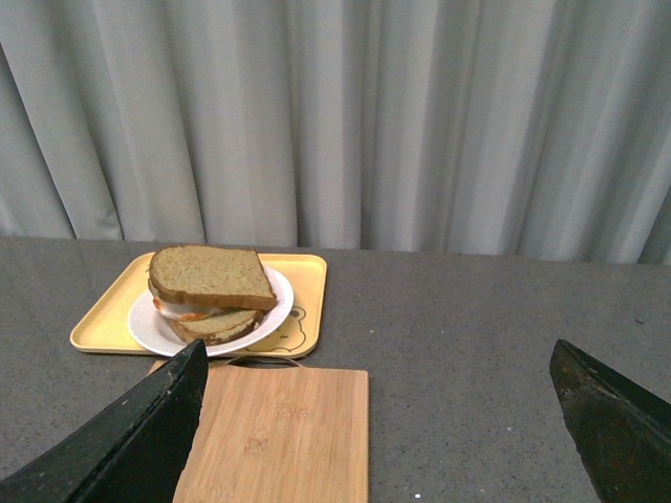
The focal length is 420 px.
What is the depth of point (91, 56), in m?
0.60
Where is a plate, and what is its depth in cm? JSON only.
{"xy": [150, 329], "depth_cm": 49.6}
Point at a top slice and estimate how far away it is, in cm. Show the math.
Location: (194, 275)
Edge pixels: (149, 273), (266, 279)
Apparent size = √((266 - 149)² + (279 - 273)²) = 117 px
True size ≈ 13.7 cm
Distance from the camera = focal length · true size / apparent size = 420 · 13.7 / 117 = 49.2 cm
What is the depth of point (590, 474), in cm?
8.7
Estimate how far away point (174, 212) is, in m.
0.70
